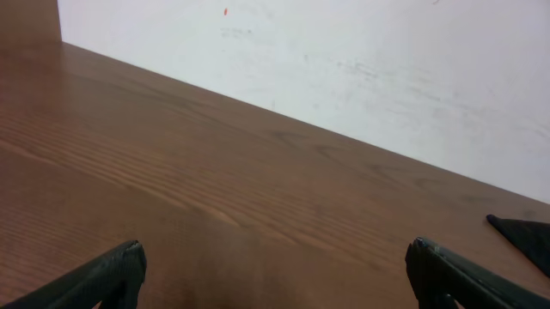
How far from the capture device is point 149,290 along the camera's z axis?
0.774 feet

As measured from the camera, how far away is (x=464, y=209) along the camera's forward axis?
0.505 m

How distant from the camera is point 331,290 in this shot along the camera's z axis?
0.287 meters

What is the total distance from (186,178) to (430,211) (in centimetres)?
39.7

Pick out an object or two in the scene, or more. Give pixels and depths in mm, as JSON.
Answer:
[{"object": "white wall", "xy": [345, 59], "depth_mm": 550}, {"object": "shirt", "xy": [524, 233], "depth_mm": 484}]

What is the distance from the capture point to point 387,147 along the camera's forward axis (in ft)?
2.054

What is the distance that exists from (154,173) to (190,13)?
36.8cm

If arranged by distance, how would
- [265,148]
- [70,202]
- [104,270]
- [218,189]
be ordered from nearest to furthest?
1. [104,270]
2. [70,202]
3. [218,189]
4. [265,148]

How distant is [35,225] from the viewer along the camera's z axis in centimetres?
25.4

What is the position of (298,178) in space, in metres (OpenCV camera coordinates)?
(0.033, 0.035, 0.438)

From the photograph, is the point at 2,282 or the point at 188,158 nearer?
the point at 2,282

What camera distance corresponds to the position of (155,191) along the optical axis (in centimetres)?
33.1

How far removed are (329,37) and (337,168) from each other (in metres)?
0.254

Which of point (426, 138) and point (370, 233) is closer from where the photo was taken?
point (370, 233)

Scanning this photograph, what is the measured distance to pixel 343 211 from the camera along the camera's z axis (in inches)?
15.75

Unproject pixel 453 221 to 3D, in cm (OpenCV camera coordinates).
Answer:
(29.2, 11.1, 46.0)

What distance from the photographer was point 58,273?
22.7 centimetres

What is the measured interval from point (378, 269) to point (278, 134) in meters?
0.301
